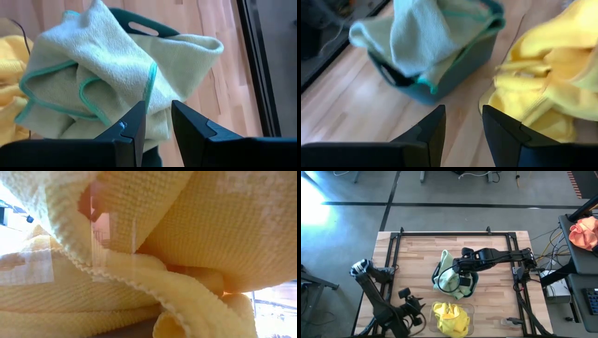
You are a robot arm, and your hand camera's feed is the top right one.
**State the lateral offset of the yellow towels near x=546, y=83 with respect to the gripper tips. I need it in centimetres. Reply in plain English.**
Lining my fingers up with the yellow towels near x=546, y=83 takes a sideways move of 11.0 cm right.

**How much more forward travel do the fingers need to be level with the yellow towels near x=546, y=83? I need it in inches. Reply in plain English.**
The gripper's remaining advance to be level with the yellow towels near x=546, y=83 is 3.2 in.

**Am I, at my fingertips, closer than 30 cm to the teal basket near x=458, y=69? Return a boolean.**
true

